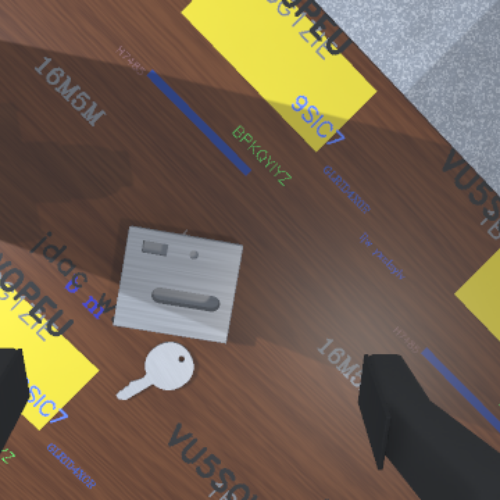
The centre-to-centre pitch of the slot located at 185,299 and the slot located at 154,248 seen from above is 3.4 cm.
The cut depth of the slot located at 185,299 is 1.3 cm.
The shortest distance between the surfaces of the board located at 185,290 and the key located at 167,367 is 0.7 cm.
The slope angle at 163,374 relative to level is 0 degrees.
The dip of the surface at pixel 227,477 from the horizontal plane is 0 degrees.
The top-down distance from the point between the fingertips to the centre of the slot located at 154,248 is 3.2 cm.
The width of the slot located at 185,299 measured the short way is 0.9 cm.
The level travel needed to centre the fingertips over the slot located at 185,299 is 0.8 cm.
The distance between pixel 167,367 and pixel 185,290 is 5.0 cm.
